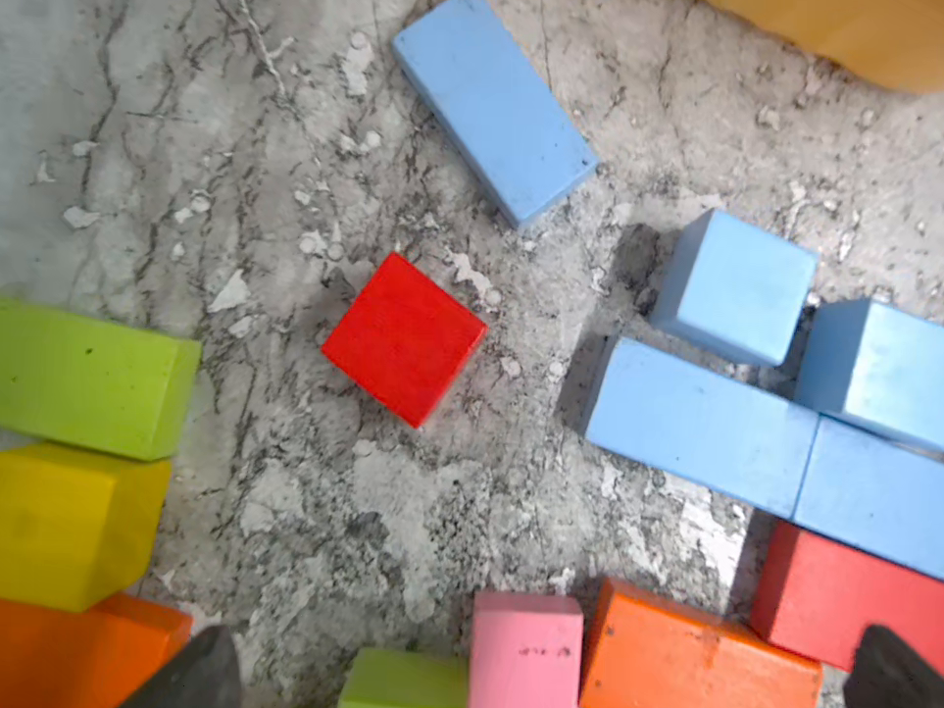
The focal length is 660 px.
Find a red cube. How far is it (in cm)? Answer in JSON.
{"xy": [405, 340], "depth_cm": 15.3}
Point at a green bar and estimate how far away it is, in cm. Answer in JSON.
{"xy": [51, 374], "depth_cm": 15.9}
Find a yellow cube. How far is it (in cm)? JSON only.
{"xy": [65, 508], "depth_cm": 14.4}
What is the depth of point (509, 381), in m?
0.182
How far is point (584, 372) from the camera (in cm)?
18.4
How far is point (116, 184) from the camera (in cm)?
17.8
